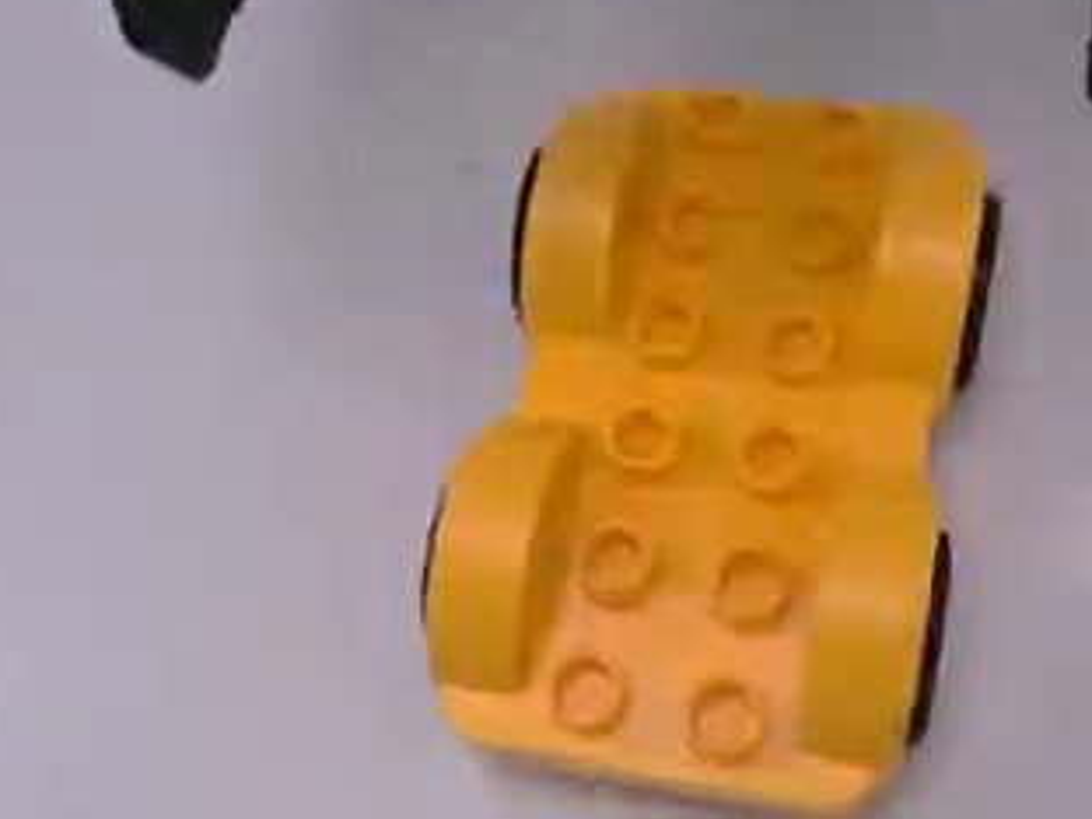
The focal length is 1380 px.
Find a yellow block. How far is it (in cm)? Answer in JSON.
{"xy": [691, 554], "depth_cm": 15.9}
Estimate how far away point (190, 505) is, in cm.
19.8
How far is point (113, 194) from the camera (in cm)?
22.4
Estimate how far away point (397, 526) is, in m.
0.192
